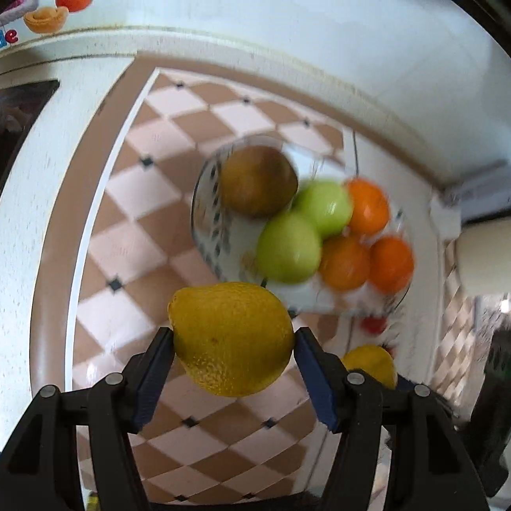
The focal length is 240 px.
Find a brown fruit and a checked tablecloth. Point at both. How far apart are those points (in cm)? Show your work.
Brown fruit: pixel (256, 181), depth ≈ 16.7 cm
Checked tablecloth: pixel (136, 197), depth ≈ 20.4 cm
Gap in the image plane ≈ 10.6 cm
Depth gap = 20.4 - 16.7 = 3.7 cm
Total distance = √(gap in the image plane² + depth gap²) = √(10.6² + 3.7²) = 11.2 cm
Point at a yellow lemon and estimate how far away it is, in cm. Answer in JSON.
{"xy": [231, 336], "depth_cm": 9.2}
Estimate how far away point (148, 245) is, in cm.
20.3
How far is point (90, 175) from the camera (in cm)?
19.3
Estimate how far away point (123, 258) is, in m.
0.197
